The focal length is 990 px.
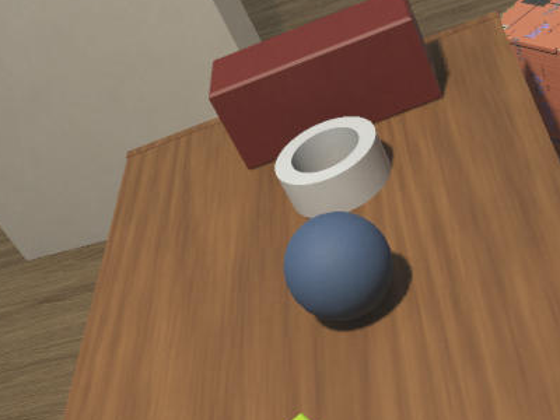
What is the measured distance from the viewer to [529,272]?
342 millimetres

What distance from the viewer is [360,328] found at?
0.359 metres

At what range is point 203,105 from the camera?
6.716 feet

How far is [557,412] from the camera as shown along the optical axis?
0.290 meters

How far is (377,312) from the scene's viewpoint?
0.361 meters

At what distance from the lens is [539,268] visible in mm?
342

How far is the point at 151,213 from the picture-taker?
0.490 metres
